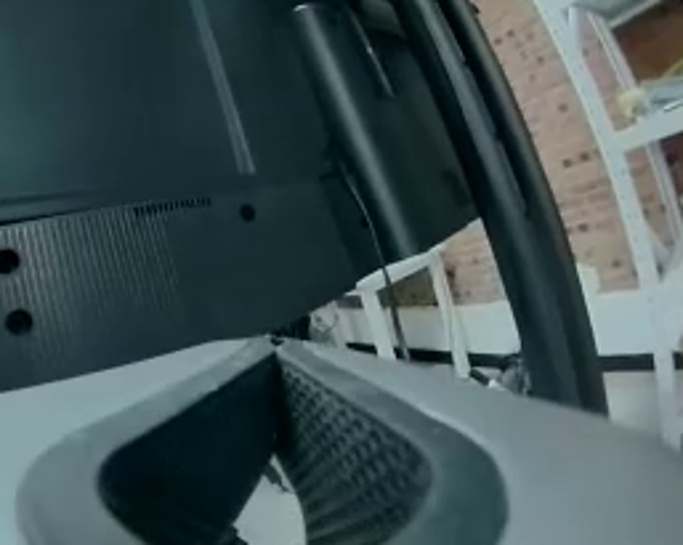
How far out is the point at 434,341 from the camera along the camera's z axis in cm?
265.0

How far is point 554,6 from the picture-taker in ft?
3.002

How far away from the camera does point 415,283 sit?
2641 mm

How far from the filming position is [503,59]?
5.550 ft

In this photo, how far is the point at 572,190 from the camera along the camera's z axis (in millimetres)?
1718

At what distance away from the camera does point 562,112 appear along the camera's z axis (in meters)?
1.608

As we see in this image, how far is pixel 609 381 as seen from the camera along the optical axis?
1801 mm

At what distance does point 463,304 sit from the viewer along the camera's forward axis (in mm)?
2418
